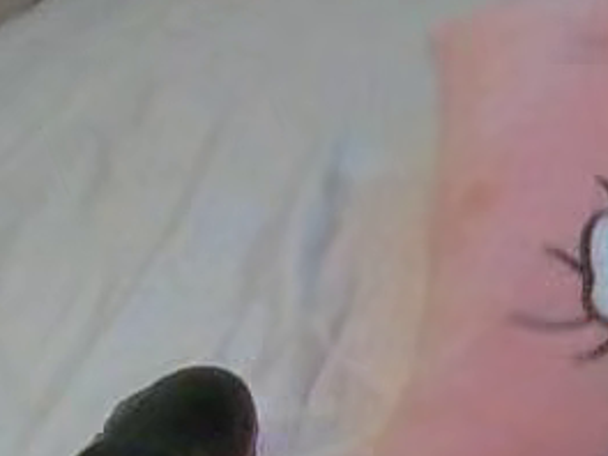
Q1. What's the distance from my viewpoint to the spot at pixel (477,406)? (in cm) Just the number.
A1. 23.3

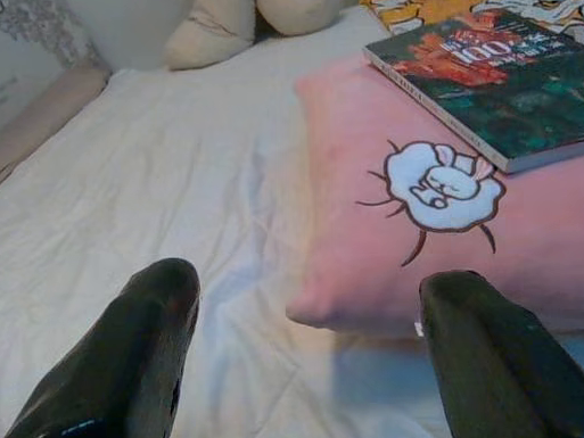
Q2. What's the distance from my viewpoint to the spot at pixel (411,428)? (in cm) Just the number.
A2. 30.6

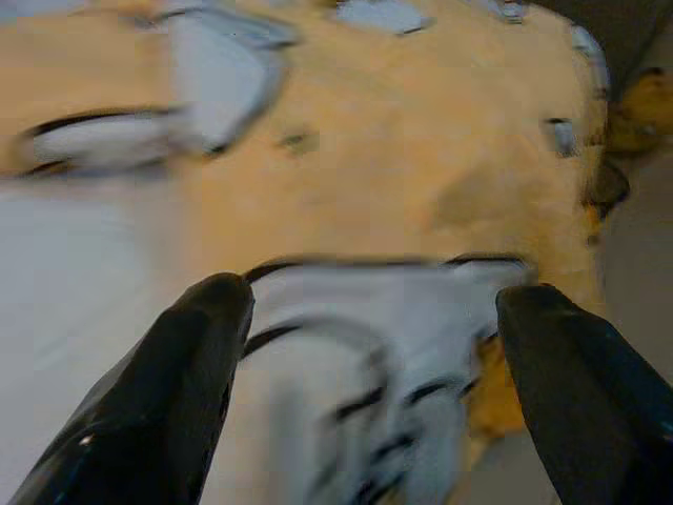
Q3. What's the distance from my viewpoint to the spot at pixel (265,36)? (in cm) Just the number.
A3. 26.7

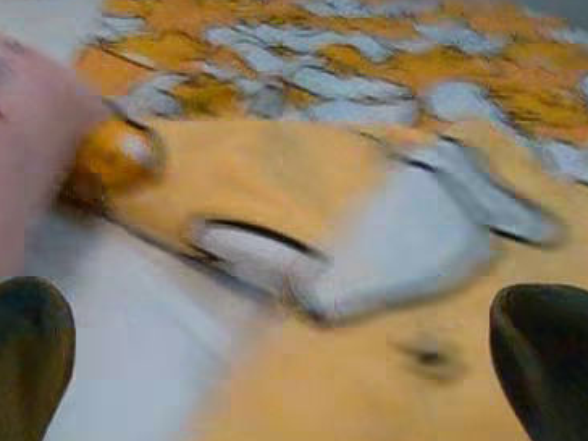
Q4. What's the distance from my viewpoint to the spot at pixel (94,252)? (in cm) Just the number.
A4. 38.5

